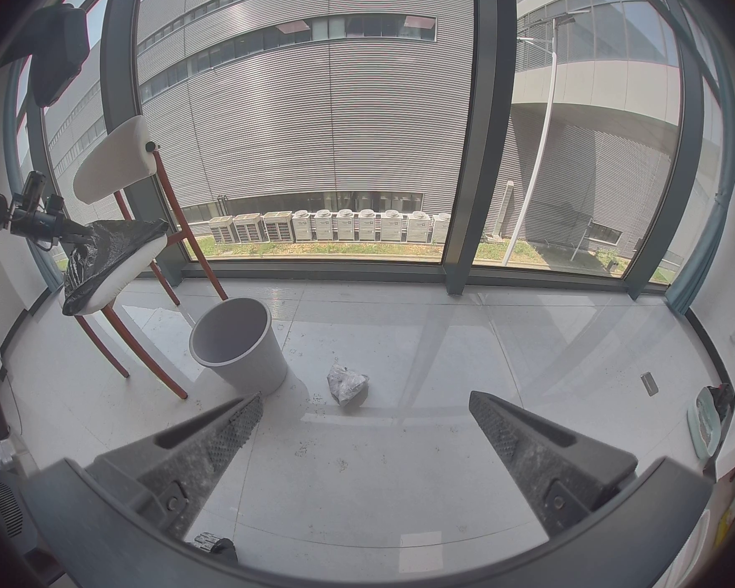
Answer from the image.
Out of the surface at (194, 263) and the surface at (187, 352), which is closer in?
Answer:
The surface at (187, 352).
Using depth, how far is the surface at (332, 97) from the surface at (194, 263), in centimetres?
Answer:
110.7 centimetres.
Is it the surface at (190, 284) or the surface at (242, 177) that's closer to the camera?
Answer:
The surface at (242, 177).
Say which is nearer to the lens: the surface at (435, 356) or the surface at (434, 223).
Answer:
The surface at (435, 356).
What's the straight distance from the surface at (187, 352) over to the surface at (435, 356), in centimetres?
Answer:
93.5 centimetres.
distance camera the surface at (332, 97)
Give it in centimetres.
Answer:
58.8 centimetres.
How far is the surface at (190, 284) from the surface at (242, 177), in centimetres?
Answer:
65.6 centimetres.
